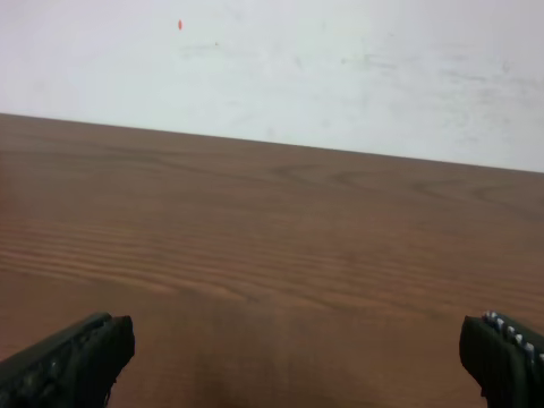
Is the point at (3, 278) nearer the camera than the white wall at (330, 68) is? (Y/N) Y
